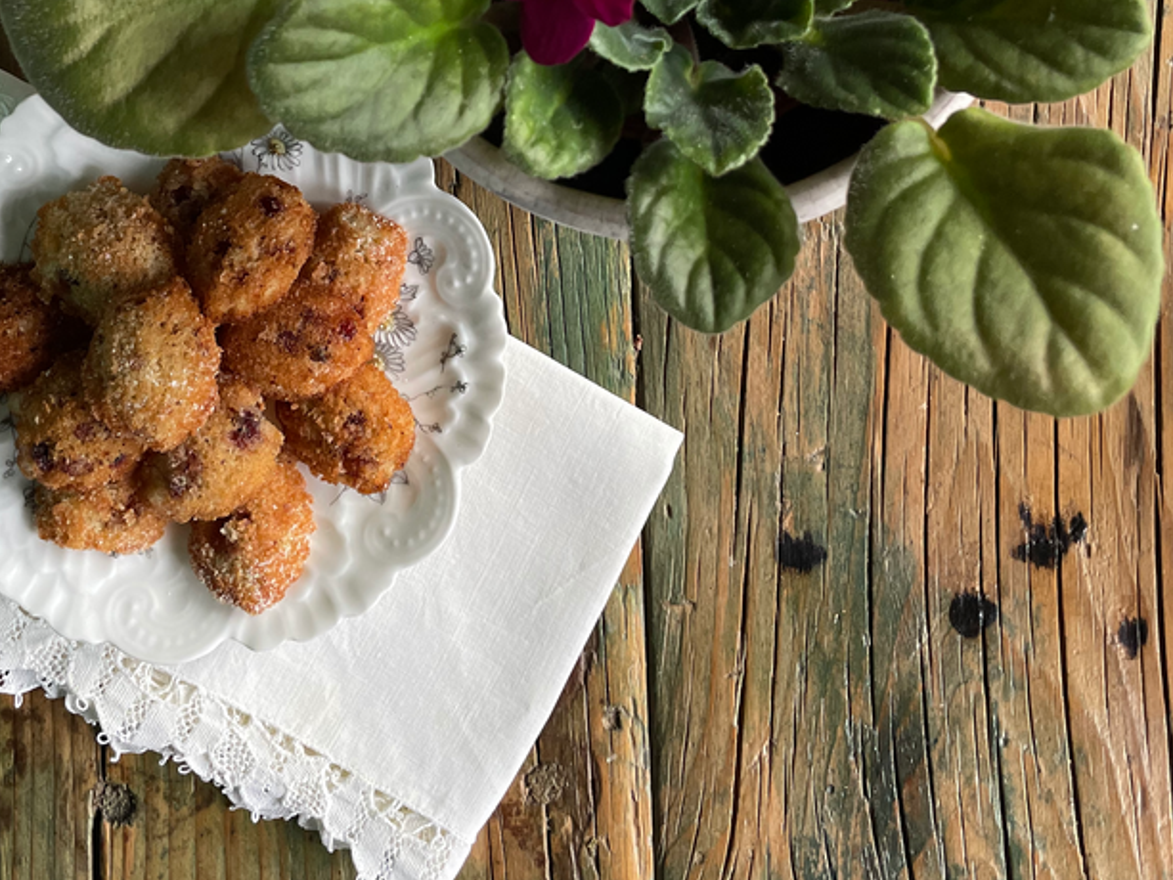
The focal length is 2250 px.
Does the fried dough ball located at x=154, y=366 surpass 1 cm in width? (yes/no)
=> Yes.
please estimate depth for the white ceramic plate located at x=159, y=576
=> Around 59.0 cm.
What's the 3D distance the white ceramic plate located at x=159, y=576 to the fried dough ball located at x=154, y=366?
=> My estimate is 6.8 cm.
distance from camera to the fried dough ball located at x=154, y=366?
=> Estimated at 55.6 cm.
